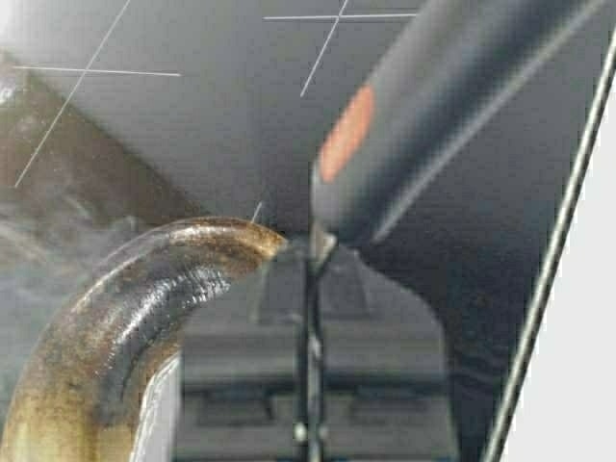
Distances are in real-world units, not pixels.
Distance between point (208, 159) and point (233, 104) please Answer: 39 millimeters
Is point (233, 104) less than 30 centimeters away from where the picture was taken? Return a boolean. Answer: false
